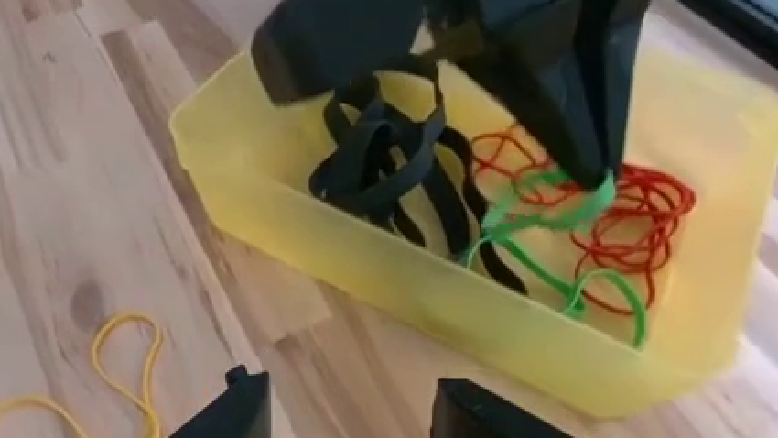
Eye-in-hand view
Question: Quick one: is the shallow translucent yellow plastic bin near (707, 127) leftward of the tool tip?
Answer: no

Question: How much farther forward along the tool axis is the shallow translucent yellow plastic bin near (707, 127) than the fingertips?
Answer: About 24.8 cm along the axis.

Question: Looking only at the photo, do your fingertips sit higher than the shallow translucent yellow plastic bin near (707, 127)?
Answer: No.

